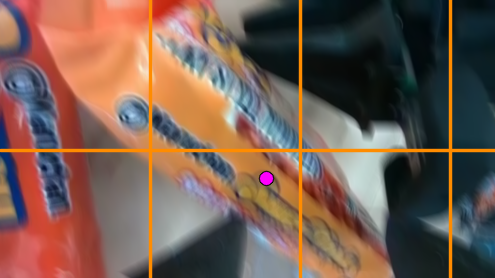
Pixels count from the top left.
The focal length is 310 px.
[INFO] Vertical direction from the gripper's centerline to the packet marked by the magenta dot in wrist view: Up.
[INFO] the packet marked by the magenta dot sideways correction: 0.017 m to the left.
